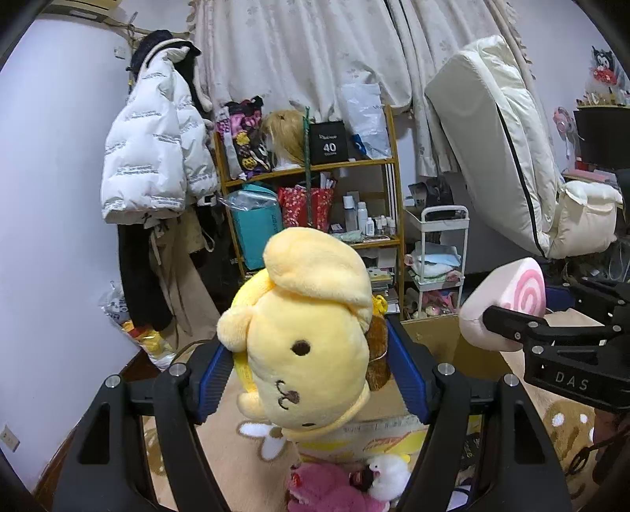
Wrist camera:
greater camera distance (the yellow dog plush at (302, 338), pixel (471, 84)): pixel (471, 84)
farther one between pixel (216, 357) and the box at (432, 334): the box at (432, 334)
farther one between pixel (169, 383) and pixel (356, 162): pixel (356, 162)
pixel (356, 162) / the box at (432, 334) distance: 71.2 cm
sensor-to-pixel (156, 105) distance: 57.3 cm
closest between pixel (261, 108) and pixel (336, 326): pixel (336, 326)
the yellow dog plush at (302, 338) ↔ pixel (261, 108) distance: 101.2 cm
